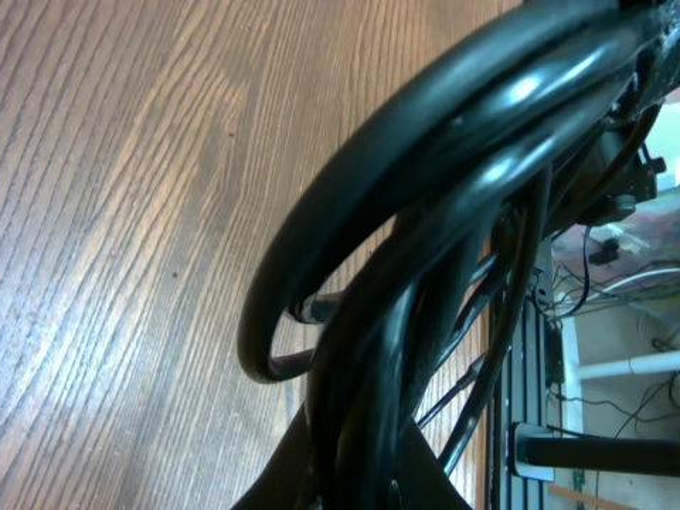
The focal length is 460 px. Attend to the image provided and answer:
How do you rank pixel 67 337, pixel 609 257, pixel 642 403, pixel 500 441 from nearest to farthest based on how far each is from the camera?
pixel 67 337 < pixel 500 441 < pixel 609 257 < pixel 642 403

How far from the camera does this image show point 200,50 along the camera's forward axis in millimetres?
412

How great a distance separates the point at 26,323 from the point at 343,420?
11.71 inches

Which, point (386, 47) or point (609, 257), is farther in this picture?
point (609, 257)

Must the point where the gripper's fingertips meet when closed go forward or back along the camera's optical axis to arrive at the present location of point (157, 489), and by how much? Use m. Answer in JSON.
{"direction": "forward", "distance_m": 0.201}

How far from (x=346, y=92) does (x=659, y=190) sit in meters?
0.304

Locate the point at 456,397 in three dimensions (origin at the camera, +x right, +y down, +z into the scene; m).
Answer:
(0.109, 0.132, 0.421)

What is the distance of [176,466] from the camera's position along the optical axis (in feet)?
0.999

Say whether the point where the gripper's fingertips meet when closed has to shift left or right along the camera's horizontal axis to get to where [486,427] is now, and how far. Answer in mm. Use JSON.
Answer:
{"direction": "right", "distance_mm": 134}

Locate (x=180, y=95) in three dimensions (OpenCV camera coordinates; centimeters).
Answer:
(-13.2, -13.3, 39.0)

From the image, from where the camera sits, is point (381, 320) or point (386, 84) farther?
point (386, 84)

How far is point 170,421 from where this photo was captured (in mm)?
311

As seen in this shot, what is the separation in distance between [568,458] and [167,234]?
14.63 inches

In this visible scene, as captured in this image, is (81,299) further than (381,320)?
Yes

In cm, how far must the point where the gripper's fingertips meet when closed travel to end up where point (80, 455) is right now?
26.3

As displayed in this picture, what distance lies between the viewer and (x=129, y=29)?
387 mm

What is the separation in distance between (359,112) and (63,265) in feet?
0.998

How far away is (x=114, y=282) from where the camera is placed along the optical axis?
32.2 centimetres

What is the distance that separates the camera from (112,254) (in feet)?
1.074

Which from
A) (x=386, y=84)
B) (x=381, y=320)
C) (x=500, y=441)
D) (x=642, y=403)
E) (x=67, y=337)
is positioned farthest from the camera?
(x=642, y=403)

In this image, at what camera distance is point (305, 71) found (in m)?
0.461

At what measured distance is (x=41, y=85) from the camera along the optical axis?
34.2cm

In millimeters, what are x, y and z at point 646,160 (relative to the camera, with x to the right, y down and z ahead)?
(251, -77, 360)

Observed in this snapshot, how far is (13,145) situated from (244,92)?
7.16 inches

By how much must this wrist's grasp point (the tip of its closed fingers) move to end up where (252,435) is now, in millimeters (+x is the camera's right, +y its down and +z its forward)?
(-66, 95, 237)

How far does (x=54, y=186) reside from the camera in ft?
1.064

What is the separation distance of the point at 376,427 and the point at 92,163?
34.1 cm
